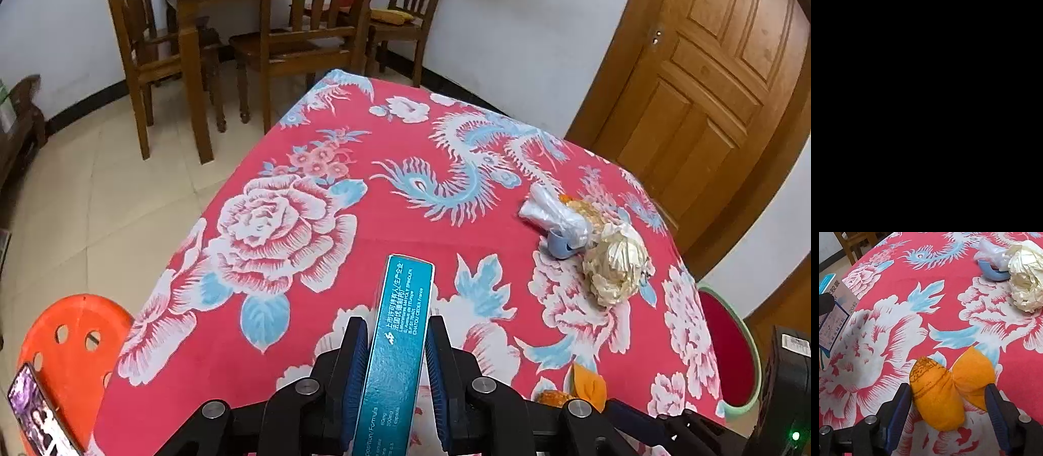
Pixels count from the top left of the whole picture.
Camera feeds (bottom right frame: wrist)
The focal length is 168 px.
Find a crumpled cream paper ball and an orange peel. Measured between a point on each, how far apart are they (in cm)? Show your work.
Crumpled cream paper ball: pixel (1032, 283), depth ≈ 12.9 cm
Orange peel: pixel (948, 395), depth ≈ 11.0 cm
Gap across the image ≈ 11.6 cm
Depth gap = 12.9 - 11.0 = 1.9 cm
Total distance = √(gap across the image² + depth gap²) = √(11.6² + 1.9²) = 11.8 cm
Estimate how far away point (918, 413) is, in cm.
12.4
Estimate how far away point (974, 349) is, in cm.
14.2
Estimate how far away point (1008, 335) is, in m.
0.15
